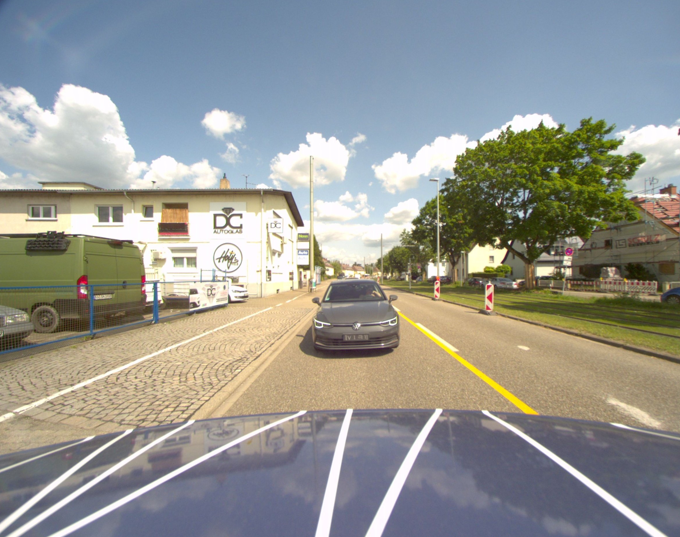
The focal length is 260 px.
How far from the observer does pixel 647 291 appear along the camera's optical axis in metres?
19.5

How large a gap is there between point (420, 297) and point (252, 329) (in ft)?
50.6

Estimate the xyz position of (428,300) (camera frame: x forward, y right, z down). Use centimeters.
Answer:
(1707, 584, 214)

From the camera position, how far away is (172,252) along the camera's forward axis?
18631 mm

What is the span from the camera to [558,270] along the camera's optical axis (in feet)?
117

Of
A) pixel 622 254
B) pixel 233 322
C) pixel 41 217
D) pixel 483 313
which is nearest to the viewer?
pixel 233 322

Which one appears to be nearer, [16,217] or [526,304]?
[526,304]

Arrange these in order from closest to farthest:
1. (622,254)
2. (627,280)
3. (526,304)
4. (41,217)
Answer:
(526,304) < (41,217) < (627,280) < (622,254)

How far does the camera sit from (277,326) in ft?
28.4

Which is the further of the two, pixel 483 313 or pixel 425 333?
pixel 483 313

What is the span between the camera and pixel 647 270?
2480 cm

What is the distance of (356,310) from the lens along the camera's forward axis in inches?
221

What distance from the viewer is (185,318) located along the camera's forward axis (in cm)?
1001

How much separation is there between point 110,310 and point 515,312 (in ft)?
45.7

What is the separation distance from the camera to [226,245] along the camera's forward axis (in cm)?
1825

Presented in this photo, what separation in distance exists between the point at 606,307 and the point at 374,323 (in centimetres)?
1499

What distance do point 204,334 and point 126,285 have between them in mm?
3091

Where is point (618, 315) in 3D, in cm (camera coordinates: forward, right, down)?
(1022, 1136, 191)

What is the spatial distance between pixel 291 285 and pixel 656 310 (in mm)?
23574

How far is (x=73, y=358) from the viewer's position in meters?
5.38

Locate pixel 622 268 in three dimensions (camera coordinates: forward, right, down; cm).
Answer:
(2715, 3042, 3)

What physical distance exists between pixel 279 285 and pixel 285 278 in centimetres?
235

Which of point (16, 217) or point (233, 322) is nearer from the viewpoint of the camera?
point (233, 322)
